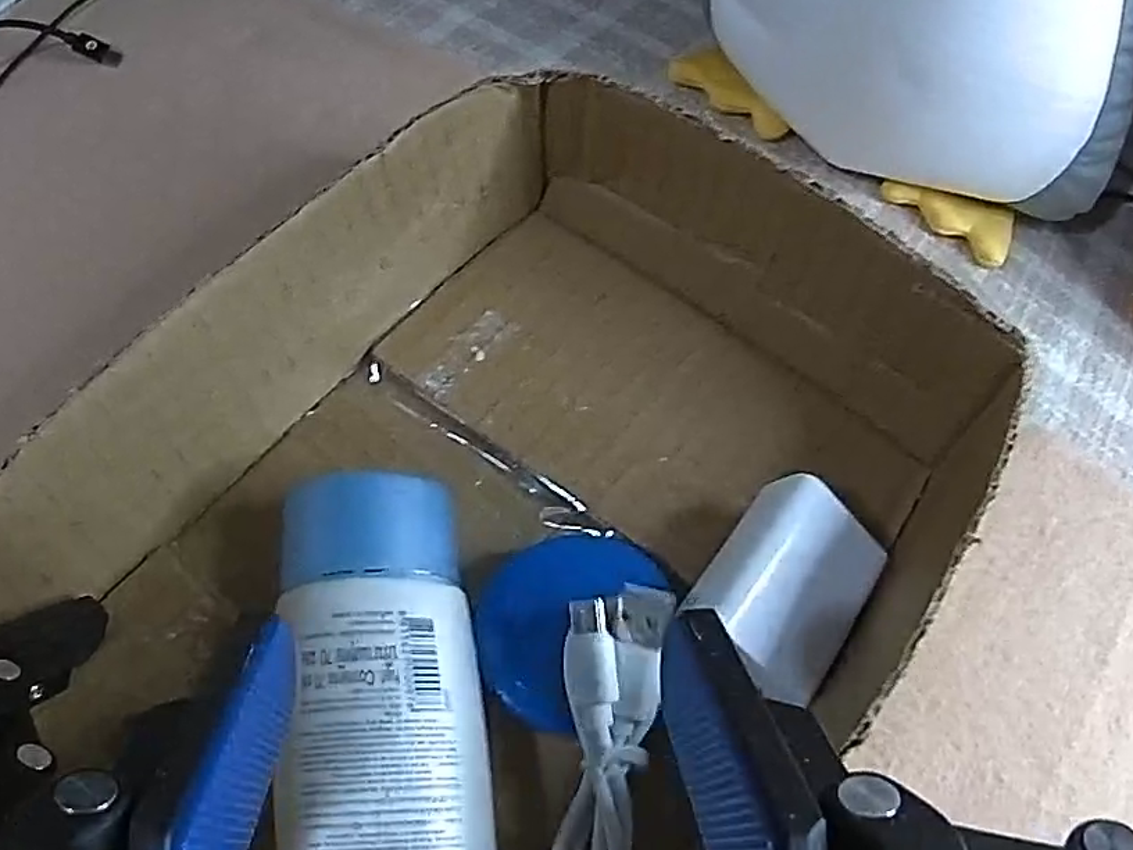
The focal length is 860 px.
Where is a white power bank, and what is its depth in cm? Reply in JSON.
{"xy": [792, 582], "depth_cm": 18.2}
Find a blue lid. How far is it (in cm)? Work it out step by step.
Position in the image: (556, 638)
Edges: (497, 698), (611, 535)
Size in the image = sqrt((611 - 497)^2 + (698 - 535)^2) = 199 px
Actual size ≈ 4.9 cm
Distance from the camera = focal length * actual size / size in the image = 860 * 4.9 / 199 = 21.2 cm
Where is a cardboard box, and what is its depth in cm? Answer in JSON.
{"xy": [222, 332], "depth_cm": 20.7}
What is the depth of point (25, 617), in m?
0.185
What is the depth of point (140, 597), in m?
0.217
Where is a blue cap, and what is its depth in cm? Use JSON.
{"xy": [370, 528], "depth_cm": 19.7}
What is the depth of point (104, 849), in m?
0.068
